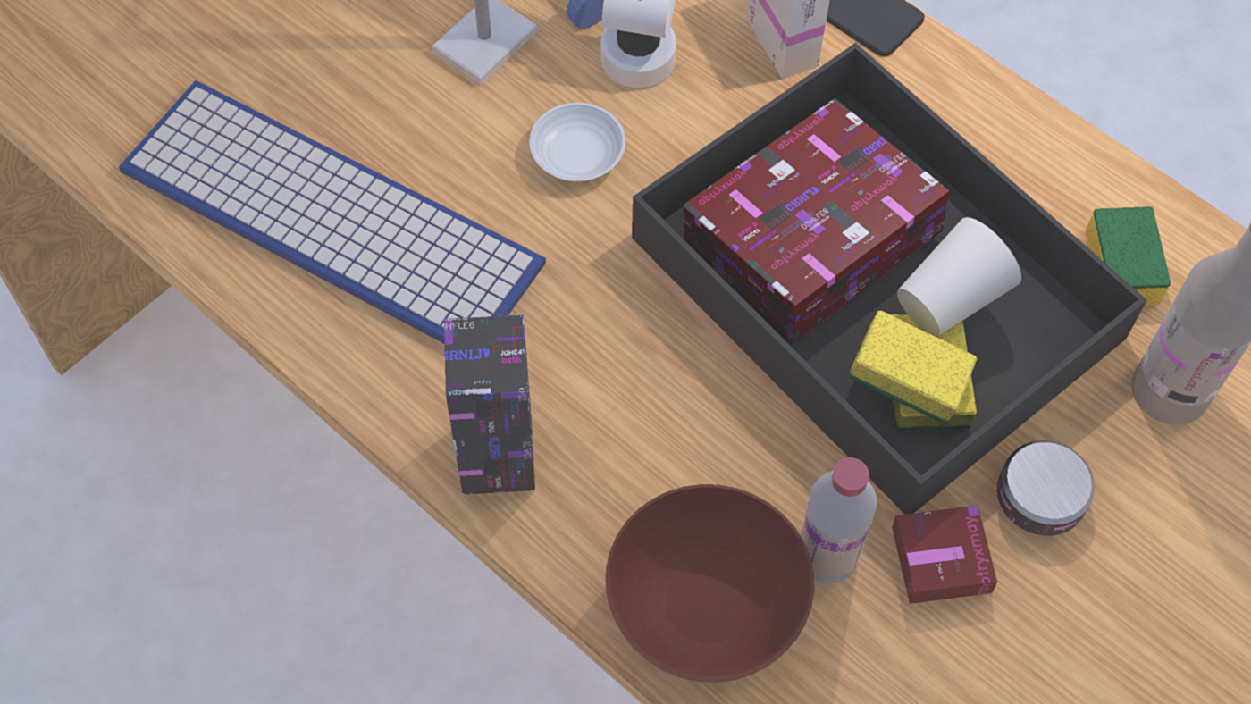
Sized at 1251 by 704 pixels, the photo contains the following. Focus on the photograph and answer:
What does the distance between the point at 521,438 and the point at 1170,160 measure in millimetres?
1714

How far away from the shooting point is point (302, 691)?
7.990ft

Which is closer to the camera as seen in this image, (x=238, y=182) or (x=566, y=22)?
(x=238, y=182)

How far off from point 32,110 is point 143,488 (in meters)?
0.869

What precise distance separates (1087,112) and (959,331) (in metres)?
1.378

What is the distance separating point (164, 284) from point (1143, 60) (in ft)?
5.465

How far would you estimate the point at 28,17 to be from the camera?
75.08 inches

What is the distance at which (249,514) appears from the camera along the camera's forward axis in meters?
2.564

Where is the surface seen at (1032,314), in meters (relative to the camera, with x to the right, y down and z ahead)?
(0.402, -0.038, 1.735)

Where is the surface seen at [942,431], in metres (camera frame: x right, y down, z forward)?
(0.302, 0.075, 1.672)

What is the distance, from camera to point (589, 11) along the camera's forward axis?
1.884 meters

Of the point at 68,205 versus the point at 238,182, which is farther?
the point at 68,205

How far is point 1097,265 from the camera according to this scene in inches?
66.26

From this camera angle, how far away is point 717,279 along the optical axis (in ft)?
5.469

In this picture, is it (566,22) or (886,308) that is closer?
(886,308)

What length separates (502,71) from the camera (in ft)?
6.163

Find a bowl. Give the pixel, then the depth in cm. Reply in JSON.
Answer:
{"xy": [709, 582], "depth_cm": 159.3}

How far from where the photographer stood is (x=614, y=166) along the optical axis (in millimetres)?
1820
